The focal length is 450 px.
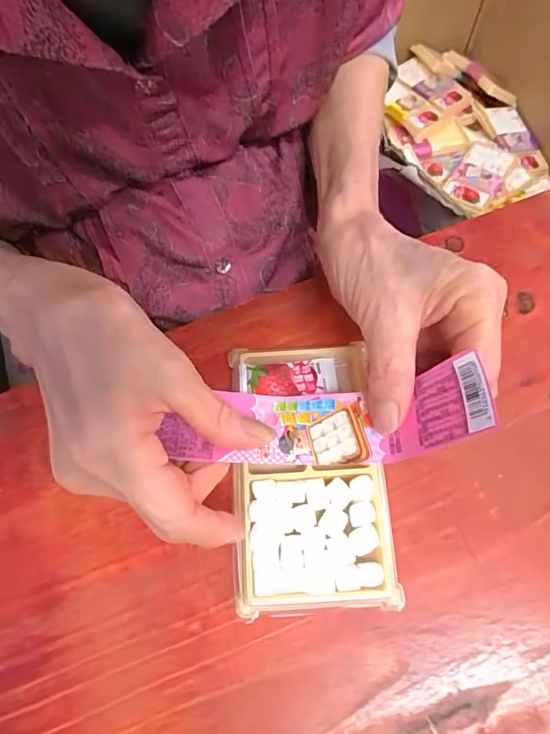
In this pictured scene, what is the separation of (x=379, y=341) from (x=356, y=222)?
0.059m

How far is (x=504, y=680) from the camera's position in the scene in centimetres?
20.4

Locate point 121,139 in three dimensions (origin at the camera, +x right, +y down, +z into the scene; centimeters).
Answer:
(-8.6, -12.6, 25.0)

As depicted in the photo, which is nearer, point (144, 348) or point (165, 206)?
point (144, 348)

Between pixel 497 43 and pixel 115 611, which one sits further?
pixel 497 43

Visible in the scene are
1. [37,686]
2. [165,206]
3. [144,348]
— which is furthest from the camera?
[165,206]

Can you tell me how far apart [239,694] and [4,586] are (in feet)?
0.418

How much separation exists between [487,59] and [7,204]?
875 mm

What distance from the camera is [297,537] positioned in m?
0.220

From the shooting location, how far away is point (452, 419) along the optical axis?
0.187m

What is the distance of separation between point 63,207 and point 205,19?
13.0cm

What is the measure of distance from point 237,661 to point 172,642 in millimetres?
32

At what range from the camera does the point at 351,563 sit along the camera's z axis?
0.703 feet

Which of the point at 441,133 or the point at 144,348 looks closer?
the point at 144,348

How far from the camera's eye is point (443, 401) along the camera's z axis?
193mm

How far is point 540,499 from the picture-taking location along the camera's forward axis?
23.2 centimetres

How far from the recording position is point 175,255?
0.290 metres

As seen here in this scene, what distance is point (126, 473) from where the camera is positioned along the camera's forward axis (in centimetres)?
15.8

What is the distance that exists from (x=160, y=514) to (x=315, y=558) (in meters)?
0.089

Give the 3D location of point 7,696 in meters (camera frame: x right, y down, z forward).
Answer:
(-0.124, 0.153, 0.209)

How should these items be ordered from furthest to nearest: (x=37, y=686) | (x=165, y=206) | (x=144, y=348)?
1. (x=165, y=206)
2. (x=37, y=686)
3. (x=144, y=348)

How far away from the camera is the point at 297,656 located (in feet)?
0.693

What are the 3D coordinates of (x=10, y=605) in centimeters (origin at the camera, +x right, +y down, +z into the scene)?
(-13.1, 11.8, 22.2)
